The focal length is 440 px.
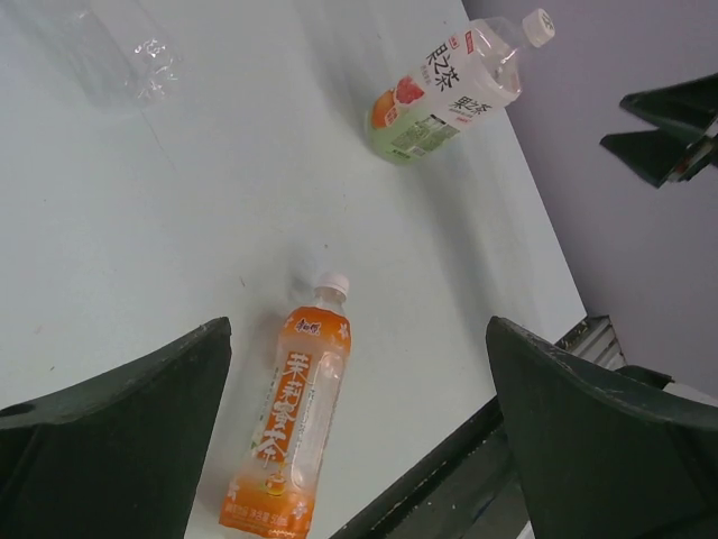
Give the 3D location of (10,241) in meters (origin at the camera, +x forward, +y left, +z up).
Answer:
(0.291, 0.236, 0.021)

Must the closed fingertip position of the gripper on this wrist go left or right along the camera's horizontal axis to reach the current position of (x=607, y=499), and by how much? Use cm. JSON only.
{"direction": "right", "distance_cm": 4.4}

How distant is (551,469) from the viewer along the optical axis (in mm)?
97

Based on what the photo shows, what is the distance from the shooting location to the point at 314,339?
35.3 cm

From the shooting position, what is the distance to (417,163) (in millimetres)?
600

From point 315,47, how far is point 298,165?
0.174 m

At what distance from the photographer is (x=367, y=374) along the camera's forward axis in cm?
44.9

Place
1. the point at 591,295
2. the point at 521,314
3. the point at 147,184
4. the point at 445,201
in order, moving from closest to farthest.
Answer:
the point at 147,184 → the point at 445,201 → the point at 521,314 → the point at 591,295

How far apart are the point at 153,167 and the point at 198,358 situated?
30.1 centimetres

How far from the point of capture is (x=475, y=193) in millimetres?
670

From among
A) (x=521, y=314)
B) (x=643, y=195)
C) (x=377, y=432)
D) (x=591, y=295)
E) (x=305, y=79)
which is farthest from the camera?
(x=591, y=295)

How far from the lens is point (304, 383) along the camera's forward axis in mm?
337

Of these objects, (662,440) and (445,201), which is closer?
(662,440)

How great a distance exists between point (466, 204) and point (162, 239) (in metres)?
0.438

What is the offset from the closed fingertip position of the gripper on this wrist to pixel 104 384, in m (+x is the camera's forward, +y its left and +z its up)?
(-0.061, 0.050, -0.005)

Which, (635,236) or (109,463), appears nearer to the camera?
(109,463)

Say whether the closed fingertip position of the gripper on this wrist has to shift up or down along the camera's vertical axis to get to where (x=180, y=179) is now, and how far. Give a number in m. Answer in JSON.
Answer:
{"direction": "up", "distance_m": 0.099}

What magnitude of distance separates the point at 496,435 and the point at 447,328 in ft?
0.483

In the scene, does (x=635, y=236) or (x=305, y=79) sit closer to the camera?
(x=305, y=79)

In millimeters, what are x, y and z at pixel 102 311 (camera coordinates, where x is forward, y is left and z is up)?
(314, 188, -28)

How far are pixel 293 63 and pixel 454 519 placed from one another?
53.6 cm

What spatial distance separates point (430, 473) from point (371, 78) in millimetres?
493

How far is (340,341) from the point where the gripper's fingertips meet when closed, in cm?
21.6

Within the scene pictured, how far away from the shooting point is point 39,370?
282 mm

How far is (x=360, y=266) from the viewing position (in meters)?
0.483

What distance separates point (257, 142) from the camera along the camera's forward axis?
44.1 cm

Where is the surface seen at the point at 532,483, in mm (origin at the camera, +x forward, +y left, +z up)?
(109, -42, -53)
